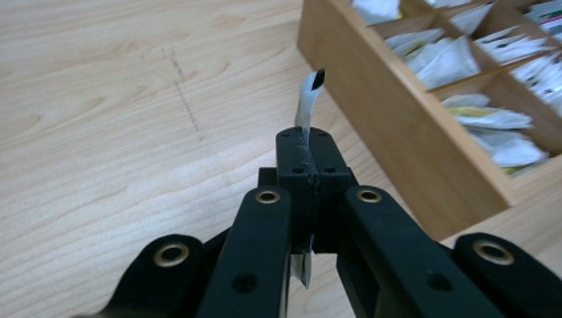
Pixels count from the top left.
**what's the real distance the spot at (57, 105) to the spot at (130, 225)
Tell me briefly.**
Roughly 13.4 cm.

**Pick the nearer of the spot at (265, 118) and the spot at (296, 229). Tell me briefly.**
Looks like the spot at (296, 229).

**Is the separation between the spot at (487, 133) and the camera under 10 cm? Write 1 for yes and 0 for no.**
0

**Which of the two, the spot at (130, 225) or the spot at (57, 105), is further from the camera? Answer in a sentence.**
It would be the spot at (57, 105).

